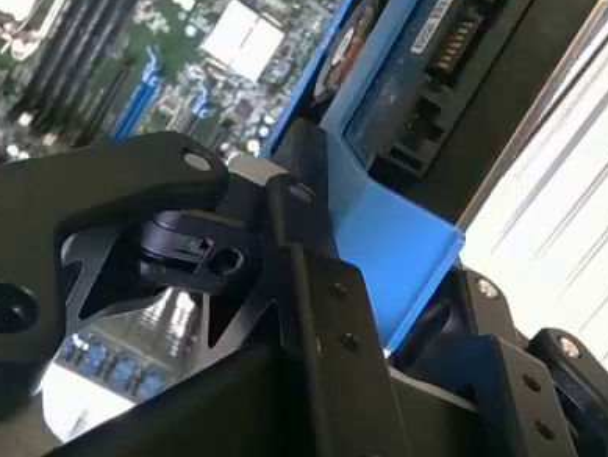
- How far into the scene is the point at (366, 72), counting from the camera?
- approx. 15 centimetres
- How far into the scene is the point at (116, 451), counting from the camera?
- approx. 6 centimetres
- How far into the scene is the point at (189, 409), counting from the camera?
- approx. 7 centimetres
